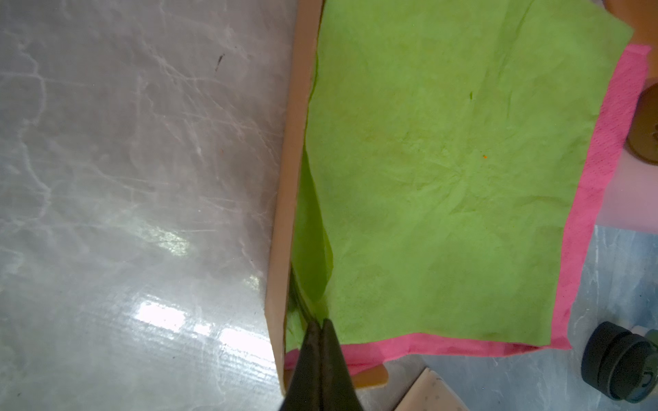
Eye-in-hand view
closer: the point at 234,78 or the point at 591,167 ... the point at 234,78
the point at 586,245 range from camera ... 16.1cm
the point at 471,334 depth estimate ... 14.8cm
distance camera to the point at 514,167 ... 14.2cm
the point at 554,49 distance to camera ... 13.4cm
